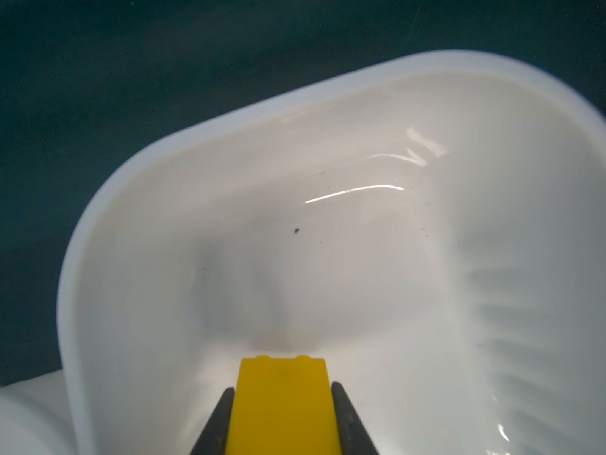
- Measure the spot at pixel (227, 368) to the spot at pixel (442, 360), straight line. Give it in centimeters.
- Approximately 10.5 cm.
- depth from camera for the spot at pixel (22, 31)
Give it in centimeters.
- It's roughly 15.3 cm from the lens.
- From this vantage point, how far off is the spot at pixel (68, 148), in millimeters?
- 144 mm.
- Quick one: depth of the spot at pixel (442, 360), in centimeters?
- 12.4 cm.
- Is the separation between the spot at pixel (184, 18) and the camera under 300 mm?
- Yes.
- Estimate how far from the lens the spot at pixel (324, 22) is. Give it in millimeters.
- The camera is 150 mm from the spot at pixel (324, 22).
